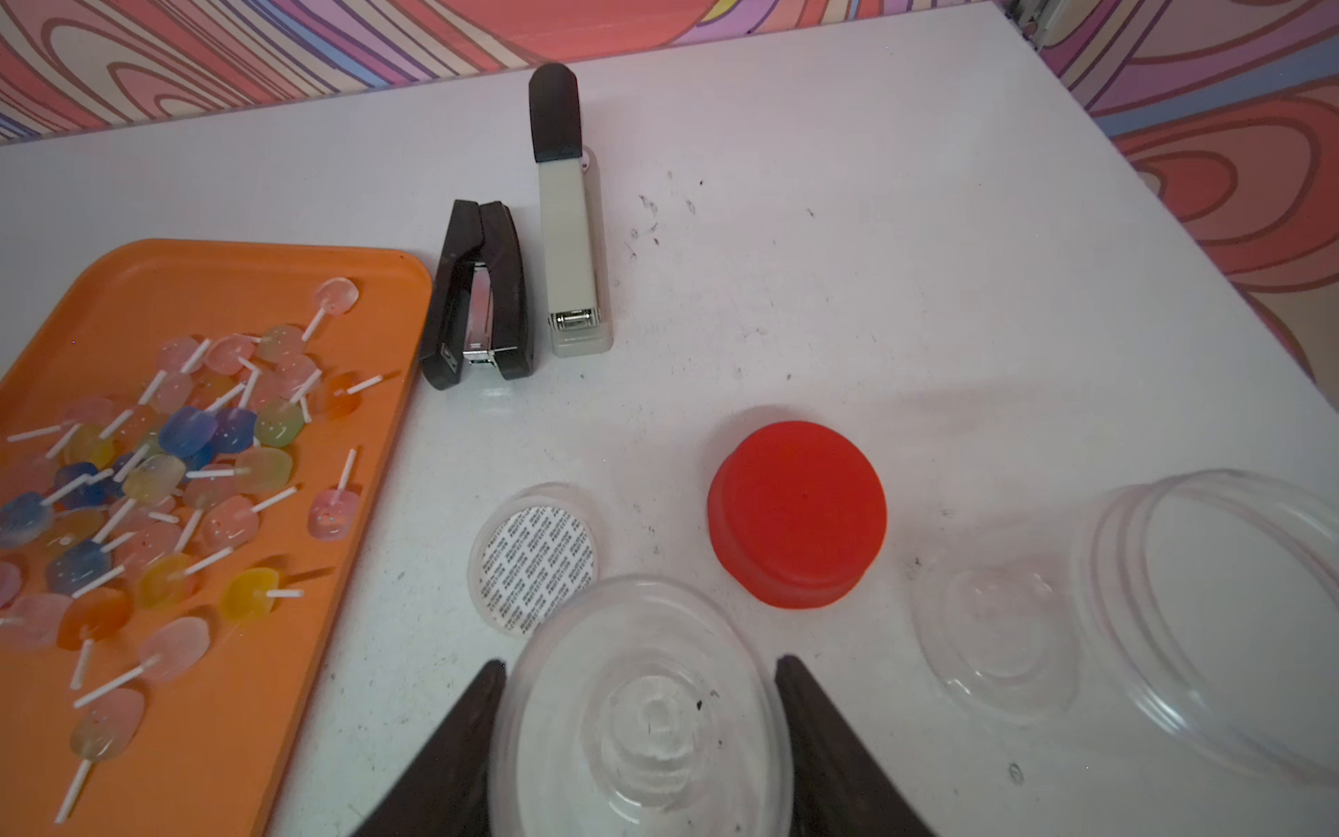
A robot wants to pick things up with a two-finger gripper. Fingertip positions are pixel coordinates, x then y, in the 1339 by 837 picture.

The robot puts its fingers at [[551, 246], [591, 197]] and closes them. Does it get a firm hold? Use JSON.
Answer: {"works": false, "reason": "too_narrow"}

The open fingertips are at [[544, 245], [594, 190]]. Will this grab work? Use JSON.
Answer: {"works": false, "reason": "too_narrow"}

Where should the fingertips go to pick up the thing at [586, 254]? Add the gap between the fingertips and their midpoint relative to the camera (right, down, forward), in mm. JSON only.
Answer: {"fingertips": [[529, 222], [611, 211]], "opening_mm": 46, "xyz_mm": [-43, -105, 264]}

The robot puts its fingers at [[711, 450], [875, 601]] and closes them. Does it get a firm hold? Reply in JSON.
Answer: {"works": true}

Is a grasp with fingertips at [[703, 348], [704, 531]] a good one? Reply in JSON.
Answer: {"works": false, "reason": "finger_hits_object"}

